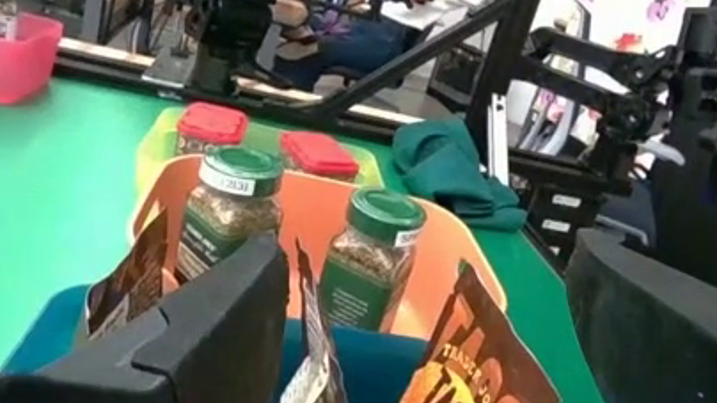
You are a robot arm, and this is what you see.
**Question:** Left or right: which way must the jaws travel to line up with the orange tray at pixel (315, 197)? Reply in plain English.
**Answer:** Left, I think.

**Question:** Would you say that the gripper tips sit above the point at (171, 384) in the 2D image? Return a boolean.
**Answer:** True.

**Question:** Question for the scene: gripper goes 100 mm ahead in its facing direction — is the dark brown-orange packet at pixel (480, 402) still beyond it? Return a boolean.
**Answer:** False

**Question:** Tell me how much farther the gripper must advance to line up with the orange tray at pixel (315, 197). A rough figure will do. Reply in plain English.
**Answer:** 291 mm in the pointing direction.

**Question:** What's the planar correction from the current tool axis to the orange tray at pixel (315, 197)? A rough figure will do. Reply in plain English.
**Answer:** The in-plane displacement from the gripper axis to the orange tray at pixel (315, 197) amounts to 53 mm to the left and 114 mm down.

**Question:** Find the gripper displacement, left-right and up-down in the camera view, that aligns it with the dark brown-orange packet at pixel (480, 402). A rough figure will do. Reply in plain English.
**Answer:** Needs 29 mm to the right and 97 mm down to point at the dark brown-orange packet at pixel (480, 402).

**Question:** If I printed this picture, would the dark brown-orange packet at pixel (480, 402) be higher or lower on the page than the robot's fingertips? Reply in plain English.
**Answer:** In the picture, the dark brown-orange packet at pixel (480, 402) appears lower than the robot's fingertips.

